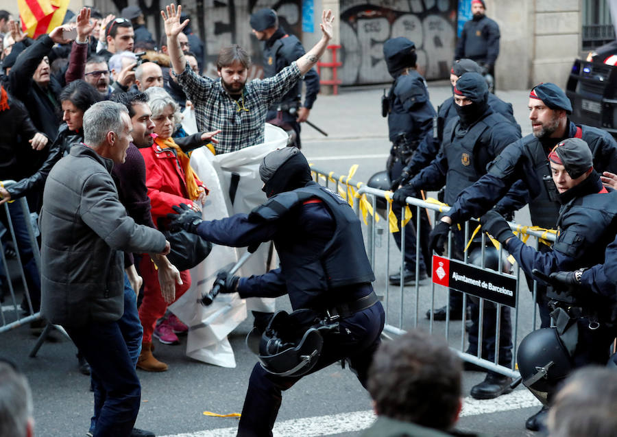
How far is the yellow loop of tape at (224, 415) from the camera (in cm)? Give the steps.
Opposite edges: (202, 413), (240, 416)
Actual size ~ 22.4 cm
Size in pixels = sqrt((240 - 202)**2 + (416 - 413)**2) = 38 px
Focal length ~ 840 px
Distance = focal length * actual size / size in pixels = 840 * 22.4 / 38 = 495.2 cm
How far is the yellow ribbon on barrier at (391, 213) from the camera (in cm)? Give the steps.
Opposite edges: (390, 192), (396, 232)
Actual size ~ 28.6 cm
Size in pixels = sqrt((396 - 390)**2 + (232 - 192)**2) = 40 px
Distance = focal length * actual size / size in pixels = 840 * 28.6 / 40 = 600.6 cm
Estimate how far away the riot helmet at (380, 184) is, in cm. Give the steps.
Opposite edges: (373, 174), (385, 209)
Actual size ~ 33.9 cm
Size in pixels = sqrt((385 - 373)**2 + (209 - 174)**2) = 37 px
Distance = focal length * actual size / size in pixels = 840 * 33.9 / 37 = 769.6 cm
